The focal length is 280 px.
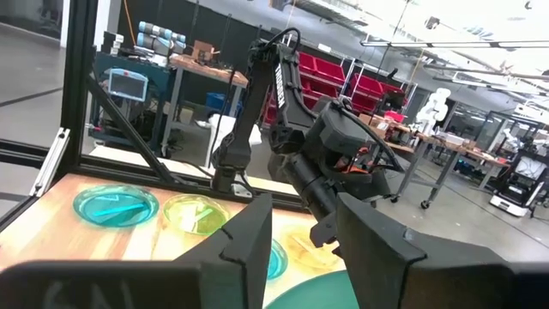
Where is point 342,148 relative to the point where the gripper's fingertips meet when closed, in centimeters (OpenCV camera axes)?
(7.4, -2.9, 24.3)

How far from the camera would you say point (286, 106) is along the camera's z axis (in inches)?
17.85

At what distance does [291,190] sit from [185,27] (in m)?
3.782

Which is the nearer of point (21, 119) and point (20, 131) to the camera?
point (20, 131)

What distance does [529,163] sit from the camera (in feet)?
15.150

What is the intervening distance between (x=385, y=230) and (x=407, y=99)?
528.4 centimetres

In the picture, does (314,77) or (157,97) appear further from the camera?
(314,77)

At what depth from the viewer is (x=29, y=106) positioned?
2859mm

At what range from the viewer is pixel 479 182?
228.57 inches

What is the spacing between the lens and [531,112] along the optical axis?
507.9 centimetres

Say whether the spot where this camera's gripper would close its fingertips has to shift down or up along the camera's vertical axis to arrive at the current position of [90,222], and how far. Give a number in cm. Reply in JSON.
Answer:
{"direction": "down", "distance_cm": 10.4}

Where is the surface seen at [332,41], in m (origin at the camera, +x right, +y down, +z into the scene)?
(1.033, -2.094, 5.081)

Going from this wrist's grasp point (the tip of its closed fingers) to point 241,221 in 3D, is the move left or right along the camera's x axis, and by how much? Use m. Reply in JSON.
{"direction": "left", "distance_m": 0.020}

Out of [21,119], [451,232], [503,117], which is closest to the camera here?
[21,119]

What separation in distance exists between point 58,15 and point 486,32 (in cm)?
671.1

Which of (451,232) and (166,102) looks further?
(451,232)

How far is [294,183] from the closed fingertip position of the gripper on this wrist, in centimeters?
29.8

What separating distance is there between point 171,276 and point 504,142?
21.564ft

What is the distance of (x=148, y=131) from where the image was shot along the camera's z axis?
9.057 feet

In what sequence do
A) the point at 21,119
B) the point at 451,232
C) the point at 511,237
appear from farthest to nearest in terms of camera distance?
the point at 511,237
the point at 451,232
the point at 21,119

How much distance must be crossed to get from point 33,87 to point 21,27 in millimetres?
1923

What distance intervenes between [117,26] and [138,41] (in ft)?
5.423

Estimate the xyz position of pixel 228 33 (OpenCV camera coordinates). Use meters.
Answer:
(-0.697, -1.817, 4.101)

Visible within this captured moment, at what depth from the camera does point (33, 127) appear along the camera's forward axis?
2.494 metres

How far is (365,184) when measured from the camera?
37.3cm

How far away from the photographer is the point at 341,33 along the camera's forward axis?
16.650 feet

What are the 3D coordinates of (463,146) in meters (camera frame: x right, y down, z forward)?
(2.417, -0.128, 3.564)
